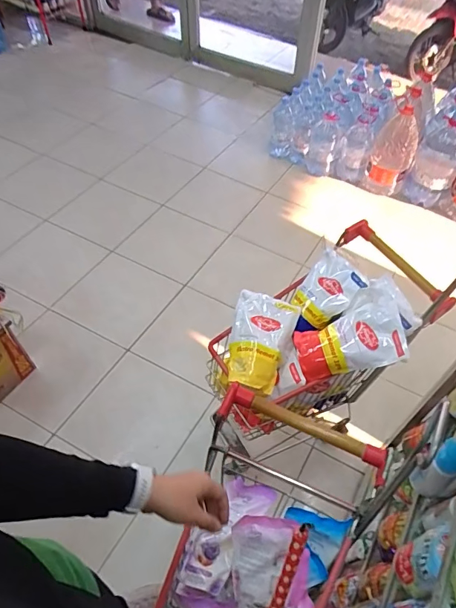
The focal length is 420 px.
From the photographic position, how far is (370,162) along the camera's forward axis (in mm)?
2473

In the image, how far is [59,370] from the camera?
182.6 cm

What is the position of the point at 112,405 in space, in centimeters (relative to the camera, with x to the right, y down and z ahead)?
(-45.3, 40.6, 166.9)

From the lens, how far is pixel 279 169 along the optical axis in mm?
2692

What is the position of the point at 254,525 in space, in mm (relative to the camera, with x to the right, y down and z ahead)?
(50, 418, 754)

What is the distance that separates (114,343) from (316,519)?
134.3 cm

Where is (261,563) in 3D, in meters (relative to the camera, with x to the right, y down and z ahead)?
(0.063, 0.489, 0.747)

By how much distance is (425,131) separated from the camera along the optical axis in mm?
2493

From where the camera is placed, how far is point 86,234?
7.598ft

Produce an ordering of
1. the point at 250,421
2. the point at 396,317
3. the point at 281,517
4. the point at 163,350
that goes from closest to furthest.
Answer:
the point at 281,517
the point at 396,317
the point at 250,421
the point at 163,350

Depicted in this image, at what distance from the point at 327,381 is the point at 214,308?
937 millimetres

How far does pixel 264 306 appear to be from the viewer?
3.401ft

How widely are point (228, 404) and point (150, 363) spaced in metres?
0.95

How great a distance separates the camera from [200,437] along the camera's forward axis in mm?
1524

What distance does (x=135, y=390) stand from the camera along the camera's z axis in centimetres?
168.2

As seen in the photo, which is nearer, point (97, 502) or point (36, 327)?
point (97, 502)

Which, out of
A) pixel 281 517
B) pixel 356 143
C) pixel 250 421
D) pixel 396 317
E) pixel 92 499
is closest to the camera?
pixel 92 499

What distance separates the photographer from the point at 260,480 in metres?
0.81

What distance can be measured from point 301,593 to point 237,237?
1.71m

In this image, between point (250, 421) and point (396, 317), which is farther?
point (250, 421)

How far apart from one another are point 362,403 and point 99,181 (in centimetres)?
195.9

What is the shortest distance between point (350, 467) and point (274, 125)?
2.16 metres

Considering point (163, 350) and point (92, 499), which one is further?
point (163, 350)
